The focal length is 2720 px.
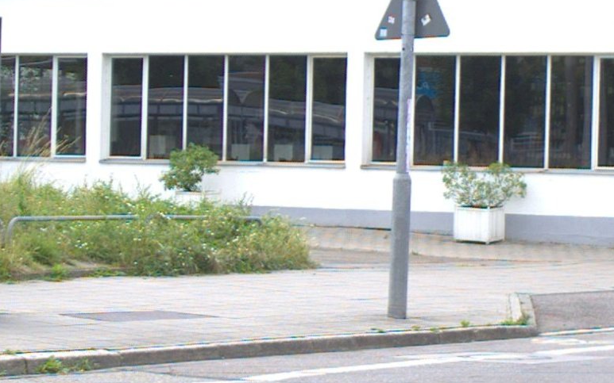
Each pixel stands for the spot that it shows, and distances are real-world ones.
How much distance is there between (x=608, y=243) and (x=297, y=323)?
13982mm

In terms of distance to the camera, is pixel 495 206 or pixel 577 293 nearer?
pixel 577 293

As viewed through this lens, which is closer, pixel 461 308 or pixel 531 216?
pixel 461 308

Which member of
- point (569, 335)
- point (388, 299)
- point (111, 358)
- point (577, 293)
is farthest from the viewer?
point (577, 293)

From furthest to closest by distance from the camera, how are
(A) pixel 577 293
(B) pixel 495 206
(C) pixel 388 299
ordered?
(B) pixel 495 206
(A) pixel 577 293
(C) pixel 388 299

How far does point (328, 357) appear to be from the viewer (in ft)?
67.3

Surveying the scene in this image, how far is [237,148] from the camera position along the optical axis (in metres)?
38.2

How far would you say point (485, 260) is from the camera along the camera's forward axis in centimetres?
3308

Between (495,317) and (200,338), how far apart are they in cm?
430

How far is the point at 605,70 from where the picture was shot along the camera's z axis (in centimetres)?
4218

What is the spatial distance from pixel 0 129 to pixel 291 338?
2.83 m

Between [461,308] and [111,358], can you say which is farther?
[461,308]

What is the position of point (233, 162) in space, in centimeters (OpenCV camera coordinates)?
(-103, -40, 3807)

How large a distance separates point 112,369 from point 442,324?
4784 millimetres

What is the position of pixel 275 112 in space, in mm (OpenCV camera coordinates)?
(-503, -1230, 43057)

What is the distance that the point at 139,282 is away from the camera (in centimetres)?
2578

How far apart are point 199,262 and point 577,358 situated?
792cm

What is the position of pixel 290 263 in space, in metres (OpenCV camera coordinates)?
(-0.18, 0.76, 28.66)

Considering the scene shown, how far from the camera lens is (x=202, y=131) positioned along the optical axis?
38669 millimetres

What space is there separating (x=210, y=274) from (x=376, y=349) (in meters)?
6.21

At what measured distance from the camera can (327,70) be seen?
45036mm

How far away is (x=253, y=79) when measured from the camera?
38.6 metres

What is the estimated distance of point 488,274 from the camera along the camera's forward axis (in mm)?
30476
